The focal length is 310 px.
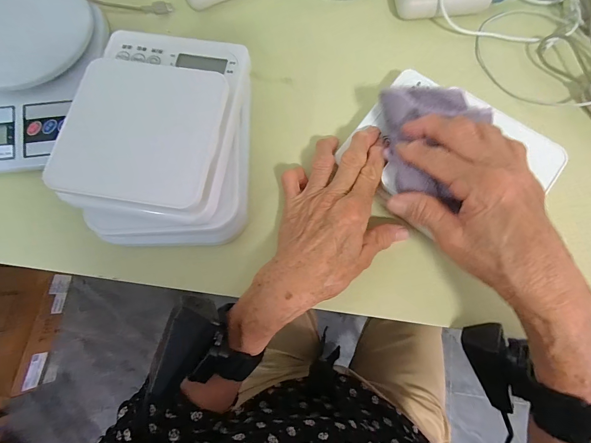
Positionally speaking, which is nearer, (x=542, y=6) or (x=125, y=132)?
(x=125, y=132)

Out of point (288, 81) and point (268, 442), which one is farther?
point (288, 81)

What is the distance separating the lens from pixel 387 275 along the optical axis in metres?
0.296

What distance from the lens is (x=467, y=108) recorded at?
27.2 cm

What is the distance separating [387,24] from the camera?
354 millimetres

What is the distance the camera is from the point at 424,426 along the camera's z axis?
0.455m

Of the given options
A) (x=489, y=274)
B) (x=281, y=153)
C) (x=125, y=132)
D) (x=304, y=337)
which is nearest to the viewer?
(x=489, y=274)

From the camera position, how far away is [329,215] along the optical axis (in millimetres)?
251

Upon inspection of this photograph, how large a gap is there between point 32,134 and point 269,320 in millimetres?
303

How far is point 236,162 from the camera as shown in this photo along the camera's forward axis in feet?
0.937

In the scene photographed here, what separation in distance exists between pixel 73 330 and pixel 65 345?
0.202 feet

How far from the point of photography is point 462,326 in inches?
10.63

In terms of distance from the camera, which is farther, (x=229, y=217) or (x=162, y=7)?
(x=162, y=7)

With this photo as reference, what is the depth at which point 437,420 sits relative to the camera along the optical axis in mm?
470

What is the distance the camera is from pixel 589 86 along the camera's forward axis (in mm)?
309

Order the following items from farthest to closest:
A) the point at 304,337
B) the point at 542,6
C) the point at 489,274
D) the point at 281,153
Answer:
1. the point at 304,337
2. the point at 542,6
3. the point at 281,153
4. the point at 489,274

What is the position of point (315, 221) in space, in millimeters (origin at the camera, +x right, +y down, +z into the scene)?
(17, 0, 258)

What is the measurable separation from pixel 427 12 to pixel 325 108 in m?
0.160

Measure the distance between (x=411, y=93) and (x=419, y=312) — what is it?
0.202m

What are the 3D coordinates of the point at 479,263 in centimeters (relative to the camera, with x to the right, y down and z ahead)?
(12.5, 2.8, 20.5)

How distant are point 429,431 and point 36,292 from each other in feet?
4.130

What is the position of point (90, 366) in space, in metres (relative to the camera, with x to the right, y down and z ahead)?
(-0.706, 0.499, 1.068)

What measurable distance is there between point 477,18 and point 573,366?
35.9 centimetres
